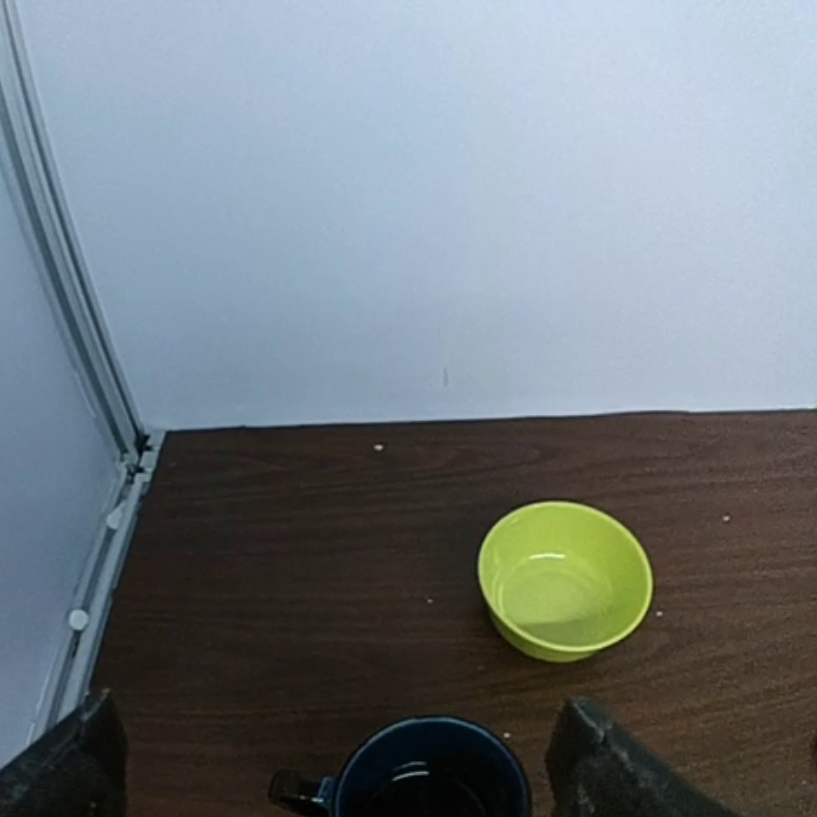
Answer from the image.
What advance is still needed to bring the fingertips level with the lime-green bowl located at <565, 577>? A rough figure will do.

Close to 0.24 m.

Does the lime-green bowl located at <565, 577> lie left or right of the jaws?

Pretty sure it's right.

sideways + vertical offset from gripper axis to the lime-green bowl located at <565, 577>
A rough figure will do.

You'd move 0.16 m right and 0.16 m down.

